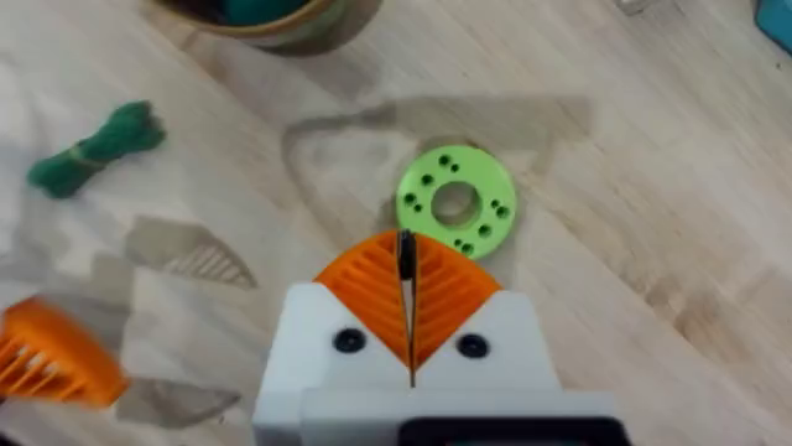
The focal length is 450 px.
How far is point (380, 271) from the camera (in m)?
0.172
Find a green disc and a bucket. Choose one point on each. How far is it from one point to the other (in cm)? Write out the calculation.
Green disc: pixel (449, 165), depth ≈ 32.6 cm
Bucket: pixel (267, 31), depth ≈ 23.3 cm
Offset in the image plane ≈ 11.9 cm
Depth offset = 32.6 - 23.3 = 9.3 cm
Total distance = √(offset in the image plane² + depth offset²) = √(11.9² + 9.3²) = 15.1 cm
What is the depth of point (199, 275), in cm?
36.1
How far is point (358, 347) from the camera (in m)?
0.138
